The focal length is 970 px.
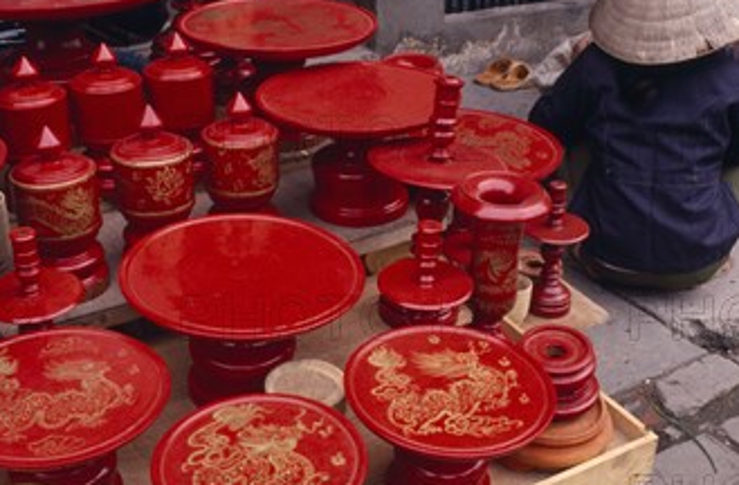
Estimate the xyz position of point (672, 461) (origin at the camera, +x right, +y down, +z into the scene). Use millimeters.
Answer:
(964, 694, 3081)

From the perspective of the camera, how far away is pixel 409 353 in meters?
1.76

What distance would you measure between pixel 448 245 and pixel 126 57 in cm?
145

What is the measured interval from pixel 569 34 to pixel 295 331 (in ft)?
14.5

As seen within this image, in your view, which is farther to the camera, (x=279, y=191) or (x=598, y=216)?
(x=598, y=216)

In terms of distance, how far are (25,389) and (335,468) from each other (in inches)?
20.8

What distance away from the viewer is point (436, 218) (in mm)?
2081

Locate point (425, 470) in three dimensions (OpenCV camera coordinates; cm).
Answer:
(10, 38, 165)

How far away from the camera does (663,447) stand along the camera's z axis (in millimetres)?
3142

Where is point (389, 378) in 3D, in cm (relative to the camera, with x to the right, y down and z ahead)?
(4, 24, 170)

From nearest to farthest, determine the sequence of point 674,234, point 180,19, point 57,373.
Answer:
point 57,373, point 180,19, point 674,234

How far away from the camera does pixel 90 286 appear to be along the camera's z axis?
6.51 ft

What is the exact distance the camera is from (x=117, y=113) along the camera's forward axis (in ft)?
6.72

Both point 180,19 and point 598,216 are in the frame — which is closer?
point 180,19

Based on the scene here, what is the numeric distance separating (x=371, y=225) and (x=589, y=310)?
0.55m

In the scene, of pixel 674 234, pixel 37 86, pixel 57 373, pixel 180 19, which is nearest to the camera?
pixel 57 373

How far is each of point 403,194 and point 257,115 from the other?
0.39 meters

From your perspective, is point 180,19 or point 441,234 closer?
point 441,234

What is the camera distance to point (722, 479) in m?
3.01

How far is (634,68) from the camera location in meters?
3.37

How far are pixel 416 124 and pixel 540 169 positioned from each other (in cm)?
32

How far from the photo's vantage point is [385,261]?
2337mm

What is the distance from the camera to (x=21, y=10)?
206cm
